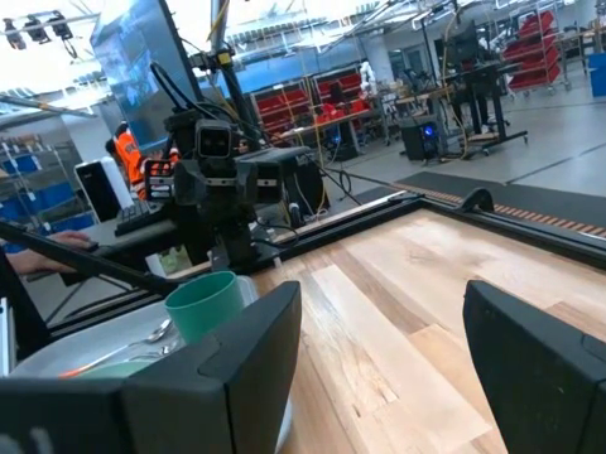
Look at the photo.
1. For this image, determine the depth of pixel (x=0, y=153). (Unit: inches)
192.8 in
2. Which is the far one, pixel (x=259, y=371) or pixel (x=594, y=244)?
Pixel (x=594, y=244)
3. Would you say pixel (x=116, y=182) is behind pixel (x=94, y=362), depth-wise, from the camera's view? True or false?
True
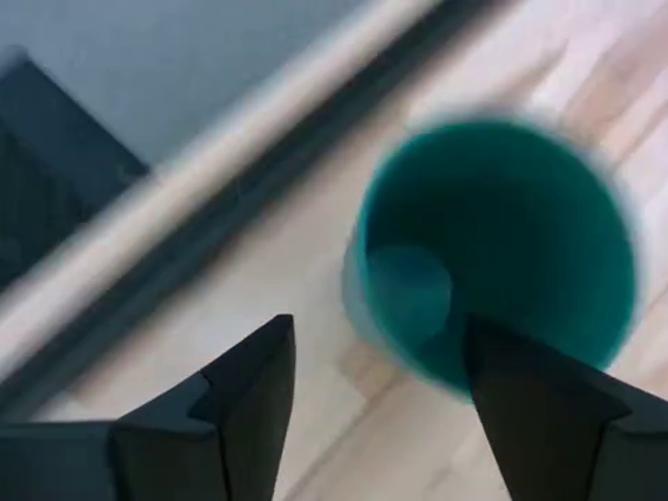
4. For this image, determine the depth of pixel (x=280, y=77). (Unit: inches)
9.2 in
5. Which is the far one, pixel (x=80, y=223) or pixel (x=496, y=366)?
Pixel (x=80, y=223)
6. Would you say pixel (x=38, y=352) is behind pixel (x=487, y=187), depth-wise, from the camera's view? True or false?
True
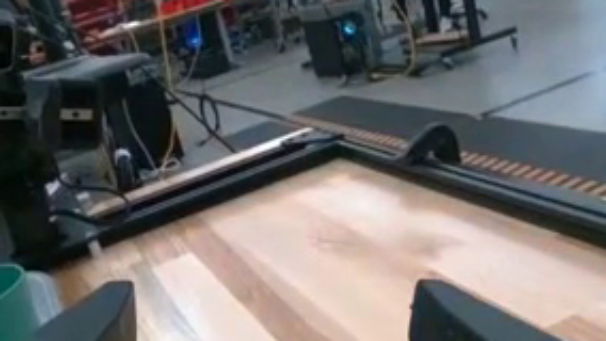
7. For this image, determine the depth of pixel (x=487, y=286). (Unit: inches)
19.6 in
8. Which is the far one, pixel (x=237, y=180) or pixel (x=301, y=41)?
Pixel (x=301, y=41)
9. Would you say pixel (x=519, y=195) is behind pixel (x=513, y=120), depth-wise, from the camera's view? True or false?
False
